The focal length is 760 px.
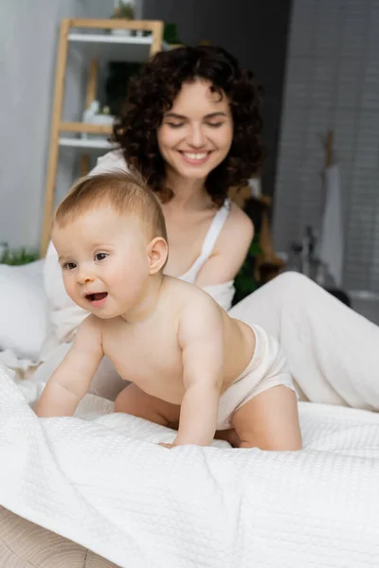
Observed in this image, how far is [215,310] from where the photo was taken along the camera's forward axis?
1.12m

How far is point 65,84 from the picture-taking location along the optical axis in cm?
334

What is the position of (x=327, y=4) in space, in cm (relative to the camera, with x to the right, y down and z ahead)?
(117, -238, 644)

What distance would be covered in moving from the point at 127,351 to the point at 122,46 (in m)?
2.38

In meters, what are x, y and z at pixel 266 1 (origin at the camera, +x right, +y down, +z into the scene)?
(0.66, -2.40, 6.43)

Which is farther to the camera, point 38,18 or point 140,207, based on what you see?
point 38,18

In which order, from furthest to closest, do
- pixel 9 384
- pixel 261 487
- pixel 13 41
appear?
pixel 13 41, pixel 9 384, pixel 261 487

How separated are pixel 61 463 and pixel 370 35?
6.20m

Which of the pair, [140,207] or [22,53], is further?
[22,53]

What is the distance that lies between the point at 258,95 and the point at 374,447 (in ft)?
3.08

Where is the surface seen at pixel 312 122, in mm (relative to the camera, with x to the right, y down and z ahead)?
(1063, -1399, 6566)

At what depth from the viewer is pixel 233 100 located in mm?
1699

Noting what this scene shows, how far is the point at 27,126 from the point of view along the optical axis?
2.88 meters

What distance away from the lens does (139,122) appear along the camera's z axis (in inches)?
68.3

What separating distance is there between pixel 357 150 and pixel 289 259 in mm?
1110

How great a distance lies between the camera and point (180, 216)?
1.79m

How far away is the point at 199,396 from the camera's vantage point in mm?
1044

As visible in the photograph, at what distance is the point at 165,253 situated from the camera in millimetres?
1090

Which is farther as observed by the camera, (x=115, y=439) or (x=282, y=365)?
(x=282, y=365)

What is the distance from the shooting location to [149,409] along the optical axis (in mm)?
1332

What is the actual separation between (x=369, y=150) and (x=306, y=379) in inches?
205

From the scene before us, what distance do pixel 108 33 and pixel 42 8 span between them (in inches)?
27.0

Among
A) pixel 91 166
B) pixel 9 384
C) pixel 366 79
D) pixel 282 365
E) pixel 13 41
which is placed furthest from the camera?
pixel 366 79
